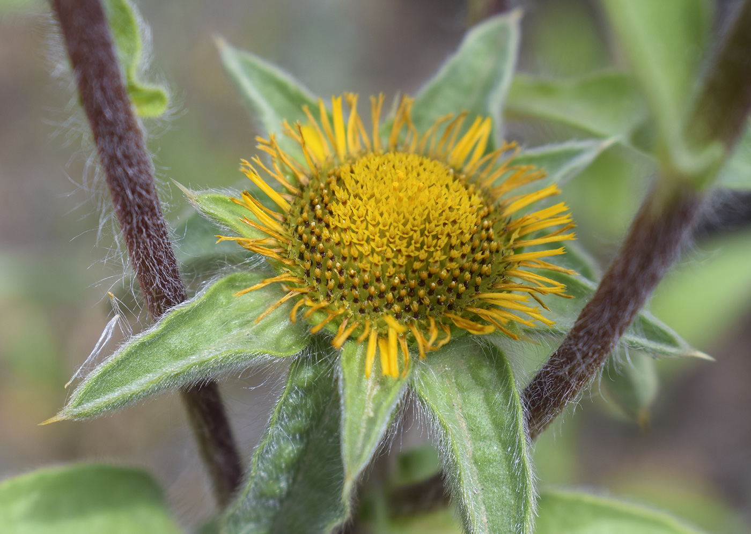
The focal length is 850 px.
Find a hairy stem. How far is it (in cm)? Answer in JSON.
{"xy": [613, 305], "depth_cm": 5.7}
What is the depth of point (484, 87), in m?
0.08
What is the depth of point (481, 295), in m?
0.07
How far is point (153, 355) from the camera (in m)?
0.06
